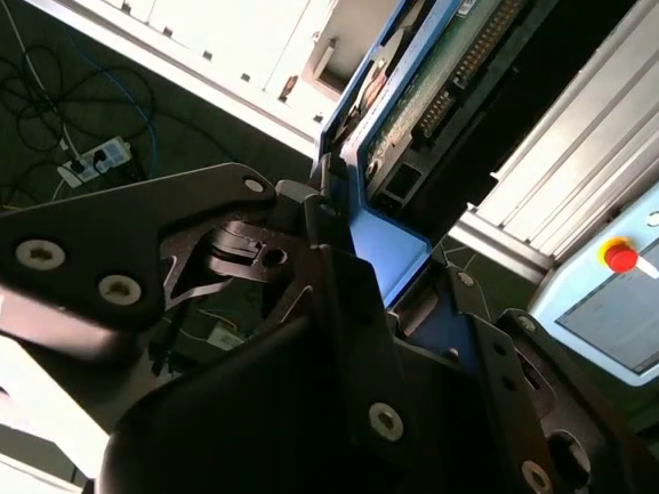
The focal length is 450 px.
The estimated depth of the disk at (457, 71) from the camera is 5 in.
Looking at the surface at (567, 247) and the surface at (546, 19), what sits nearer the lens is the surface at (546, 19).
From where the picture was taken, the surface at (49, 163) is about 53 in away.
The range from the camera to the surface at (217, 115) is 50 in.
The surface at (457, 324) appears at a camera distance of 4 in.
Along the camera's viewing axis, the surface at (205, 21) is 16 in out.
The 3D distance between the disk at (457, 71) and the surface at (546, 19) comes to 1 in.
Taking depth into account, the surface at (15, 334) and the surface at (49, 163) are 61 in apart.
